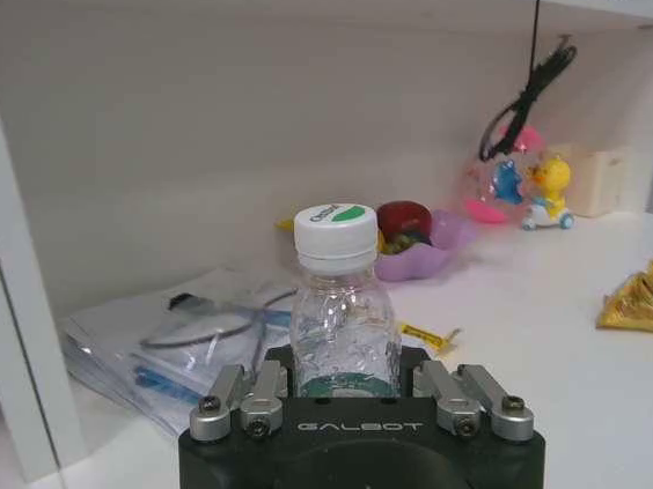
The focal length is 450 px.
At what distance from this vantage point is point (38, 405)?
0.28m

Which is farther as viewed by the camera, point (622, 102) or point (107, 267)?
point (622, 102)

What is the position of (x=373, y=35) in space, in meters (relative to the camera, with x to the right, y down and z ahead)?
(0.067, -0.300, 0.650)

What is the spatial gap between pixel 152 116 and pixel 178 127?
31 mm

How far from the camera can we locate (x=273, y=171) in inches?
23.48

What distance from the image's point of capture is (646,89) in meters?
0.81

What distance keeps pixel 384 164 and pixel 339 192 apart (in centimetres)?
9.7

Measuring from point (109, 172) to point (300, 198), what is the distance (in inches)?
9.73

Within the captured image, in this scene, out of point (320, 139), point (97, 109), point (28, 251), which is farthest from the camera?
point (320, 139)

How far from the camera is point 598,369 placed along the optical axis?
414 mm

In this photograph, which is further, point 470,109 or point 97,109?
point 470,109

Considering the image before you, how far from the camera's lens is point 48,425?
0.28 m

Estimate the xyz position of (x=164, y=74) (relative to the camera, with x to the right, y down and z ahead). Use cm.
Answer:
(-17.6, -18.5, 49.0)

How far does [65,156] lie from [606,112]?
921 mm

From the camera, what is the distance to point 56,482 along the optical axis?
0.977 feet

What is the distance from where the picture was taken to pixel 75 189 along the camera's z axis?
1.527ft

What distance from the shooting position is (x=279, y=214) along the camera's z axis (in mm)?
616
